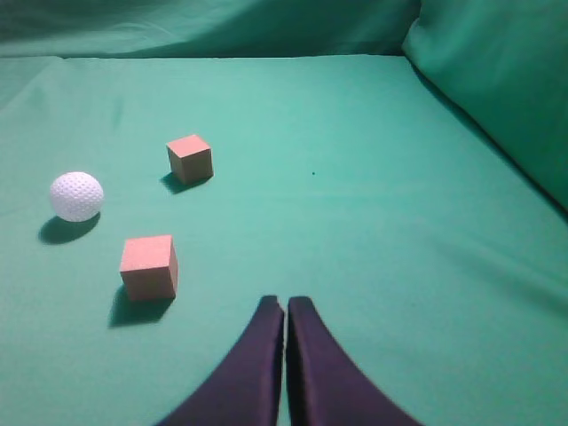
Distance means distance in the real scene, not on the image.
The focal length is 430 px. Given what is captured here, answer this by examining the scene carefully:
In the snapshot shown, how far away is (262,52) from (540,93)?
42.9 cm

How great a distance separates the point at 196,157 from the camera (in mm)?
393

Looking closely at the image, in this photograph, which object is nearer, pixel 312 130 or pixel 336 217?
pixel 336 217

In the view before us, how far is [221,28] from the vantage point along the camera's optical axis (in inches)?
26.52

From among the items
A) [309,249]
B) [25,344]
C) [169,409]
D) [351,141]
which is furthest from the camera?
[351,141]

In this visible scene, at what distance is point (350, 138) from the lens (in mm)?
470

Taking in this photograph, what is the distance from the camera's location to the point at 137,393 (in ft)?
0.796

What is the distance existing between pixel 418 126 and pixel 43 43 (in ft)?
1.930

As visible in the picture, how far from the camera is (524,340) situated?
26.6 centimetres

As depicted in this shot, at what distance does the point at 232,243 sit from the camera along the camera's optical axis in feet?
1.111

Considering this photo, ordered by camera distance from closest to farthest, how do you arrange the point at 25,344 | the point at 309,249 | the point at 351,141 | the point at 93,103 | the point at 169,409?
the point at 169,409 < the point at 25,344 < the point at 309,249 < the point at 351,141 < the point at 93,103

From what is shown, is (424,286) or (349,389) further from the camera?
(424,286)

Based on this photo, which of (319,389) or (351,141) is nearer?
(319,389)

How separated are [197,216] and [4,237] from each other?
0.490ft

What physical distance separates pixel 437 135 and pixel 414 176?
9.0 centimetres

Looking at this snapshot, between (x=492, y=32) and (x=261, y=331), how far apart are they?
46.1 cm

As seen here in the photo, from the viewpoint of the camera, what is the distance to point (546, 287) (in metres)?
0.298

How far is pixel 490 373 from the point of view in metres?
0.249

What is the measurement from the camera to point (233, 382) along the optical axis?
74mm

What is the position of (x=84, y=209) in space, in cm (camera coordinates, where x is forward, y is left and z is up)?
(34.2, 15.7, -0.9)

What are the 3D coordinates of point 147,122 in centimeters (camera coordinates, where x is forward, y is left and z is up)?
(50.2, 15.9, 8.5)

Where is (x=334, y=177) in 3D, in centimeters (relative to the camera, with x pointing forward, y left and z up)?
(41.0, -4.5, 1.8)

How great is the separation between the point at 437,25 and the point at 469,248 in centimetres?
36.8
